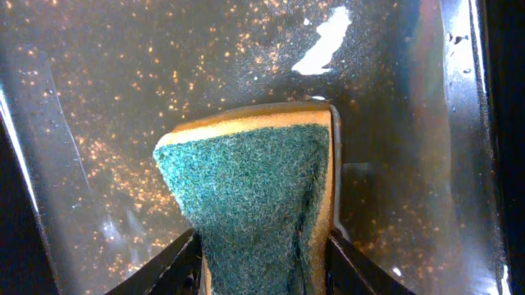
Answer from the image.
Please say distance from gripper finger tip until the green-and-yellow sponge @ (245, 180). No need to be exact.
approx. 0.03 meters
